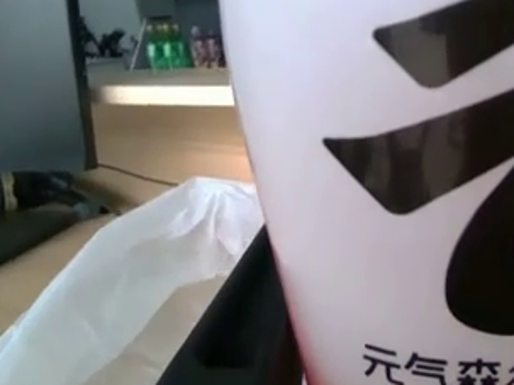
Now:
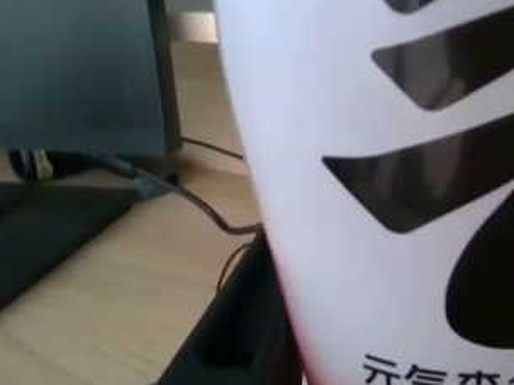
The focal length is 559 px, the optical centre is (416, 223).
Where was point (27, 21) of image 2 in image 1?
[1, 91]
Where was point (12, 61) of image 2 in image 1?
out of view
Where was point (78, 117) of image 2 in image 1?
[30, 149]
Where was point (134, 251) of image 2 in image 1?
[68, 246]
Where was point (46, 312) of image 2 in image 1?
[1, 279]
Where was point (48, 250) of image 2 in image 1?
[7, 245]
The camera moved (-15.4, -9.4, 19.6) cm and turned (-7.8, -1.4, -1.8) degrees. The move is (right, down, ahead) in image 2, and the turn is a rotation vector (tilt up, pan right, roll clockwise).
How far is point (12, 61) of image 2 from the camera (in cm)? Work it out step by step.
Match in image 1: out of view, so can't triangulate
Depth ≈ 34.2 cm
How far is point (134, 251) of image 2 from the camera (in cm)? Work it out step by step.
Match in image 1: (68, 246)
Lens distortion: small
Corrected for the turn = (68, 246) rotated by (7.8, 1.4, 1.8) degrees = (86, 159)
Parallax in y = 159 − 251 = -92 px
Pixels from centre = 159 − 223 = -64 px
Depth = (focal length × move down − pixels from centre × move ahead) ÷ parallax = (559 × (-9.4) − (-64) × 19.6) ÷ (-92) = (-5254.6 − (-1254.4)) ÷ (-92) = -4000.2 ÷ (-92) = 43.5 cm
